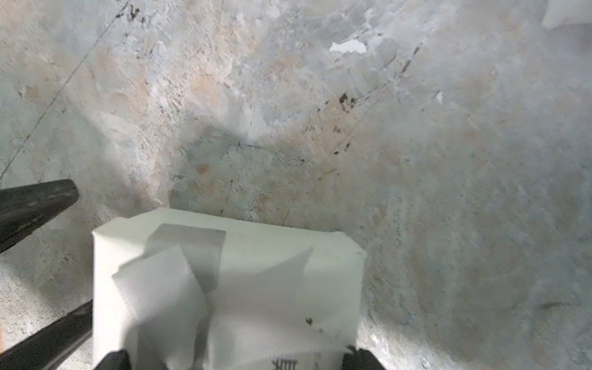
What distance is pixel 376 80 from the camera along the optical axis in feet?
0.41

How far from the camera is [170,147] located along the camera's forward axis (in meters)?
0.14

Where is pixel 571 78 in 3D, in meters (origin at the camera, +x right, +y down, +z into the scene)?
(0.076, -0.029, 0.117)

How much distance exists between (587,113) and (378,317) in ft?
0.27

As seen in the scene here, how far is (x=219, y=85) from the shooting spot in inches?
5.19

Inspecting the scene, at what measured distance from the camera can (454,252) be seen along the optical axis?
127 mm

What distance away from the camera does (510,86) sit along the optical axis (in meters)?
0.12

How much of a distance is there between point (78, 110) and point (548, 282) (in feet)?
0.58

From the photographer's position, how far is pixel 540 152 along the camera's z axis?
12.0 centimetres

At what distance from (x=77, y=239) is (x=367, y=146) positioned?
0.13 m

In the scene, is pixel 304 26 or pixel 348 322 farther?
pixel 304 26

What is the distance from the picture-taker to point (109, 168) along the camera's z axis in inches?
5.61

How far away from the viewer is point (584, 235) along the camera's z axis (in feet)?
0.40

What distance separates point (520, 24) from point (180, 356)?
0.13 metres

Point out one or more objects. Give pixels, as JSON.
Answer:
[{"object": "jewelry box", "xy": [262, 271]}]

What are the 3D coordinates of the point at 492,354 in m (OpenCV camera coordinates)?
(0.059, 0.049, 0.128)
